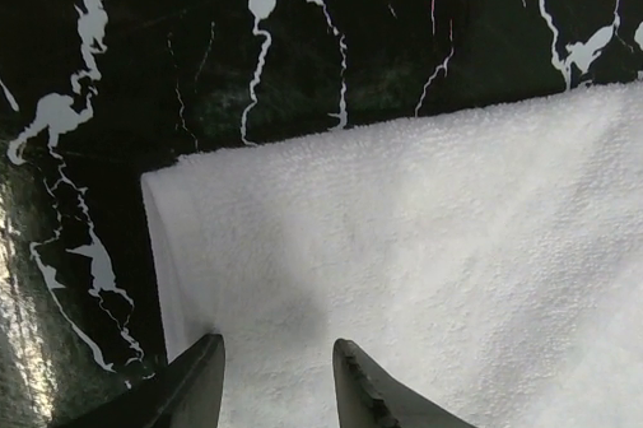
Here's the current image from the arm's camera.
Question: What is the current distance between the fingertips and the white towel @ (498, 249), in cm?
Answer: 9.1 cm

